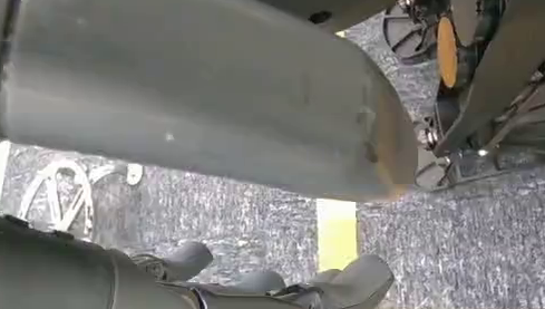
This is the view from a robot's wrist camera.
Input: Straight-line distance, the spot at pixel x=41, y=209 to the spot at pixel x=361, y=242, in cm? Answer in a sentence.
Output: From the spot at pixel x=41, y=209 to the spot at pixel x=361, y=242 it is 81.3 centimetres.
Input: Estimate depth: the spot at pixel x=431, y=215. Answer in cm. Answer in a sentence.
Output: The spot at pixel x=431, y=215 has a depth from the camera of 66.2 centimetres.
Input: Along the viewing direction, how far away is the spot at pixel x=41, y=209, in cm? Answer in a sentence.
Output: Seen from the camera, the spot at pixel x=41, y=209 lies at a depth of 114.9 centimetres.
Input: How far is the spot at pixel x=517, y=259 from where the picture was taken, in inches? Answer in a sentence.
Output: The spot at pixel x=517, y=259 sits 23.2 inches from the camera.
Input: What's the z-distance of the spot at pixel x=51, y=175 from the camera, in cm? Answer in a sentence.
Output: The distance between the lens and the spot at pixel x=51, y=175 is 114.8 centimetres.
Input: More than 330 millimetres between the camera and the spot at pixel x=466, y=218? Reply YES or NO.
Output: YES
